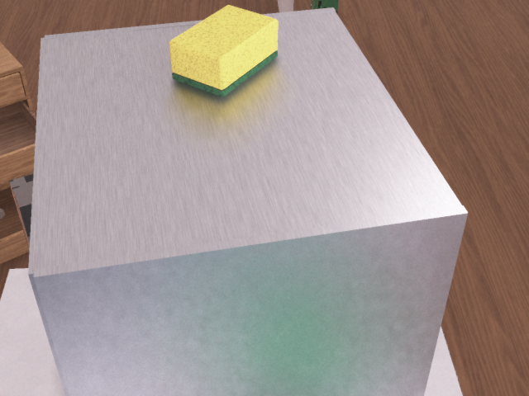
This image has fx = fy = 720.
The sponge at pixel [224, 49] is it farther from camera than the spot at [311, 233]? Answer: yes
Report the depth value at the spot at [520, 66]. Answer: approximately 3305 mm
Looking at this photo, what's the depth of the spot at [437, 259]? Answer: approximately 512 mm
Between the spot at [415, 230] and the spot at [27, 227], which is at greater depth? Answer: the spot at [27, 227]
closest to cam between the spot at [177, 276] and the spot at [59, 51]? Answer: the spot at [177, 276]
